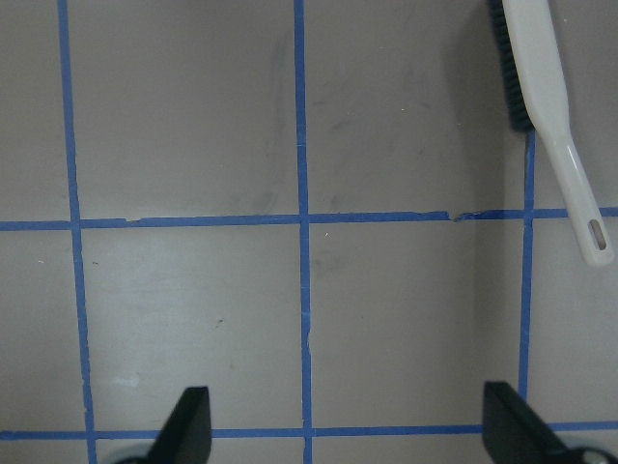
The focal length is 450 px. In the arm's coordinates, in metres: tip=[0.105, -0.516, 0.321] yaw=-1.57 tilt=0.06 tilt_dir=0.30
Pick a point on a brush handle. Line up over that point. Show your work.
Brush handle: pixel (589, 226)
Going straight down, the gripper lands at: (328, 273)
Offset right in the picture ≈ 0.231 m
Offset up in the picture ≈ 0.050 m
Picture right, in the arm's axes = (cos(yaw), sin(yaw)) = (cos(-1.57), sin(-1.57)) = (0.001, -1.000)
Picture up, in the arm's axes = (-sin(yaw), cos(yaw)) = (1.000, 0.001)
Move = offset right · picture right + offset up · picture up = 0.231 · (0.001, -1.000) + 0.050 · (1.000, 0.001) = (0.050, -0.231) m
Target = tip + move = (0.105, -0.516) + (0.050, -0.231) = (0.155, -0.747) m
Distance to move = √(0.050² + (-0.231)²) = 0.236 m
Lined up before moving (within 0.02 m)? 0.236 ≥ 0.02, so no
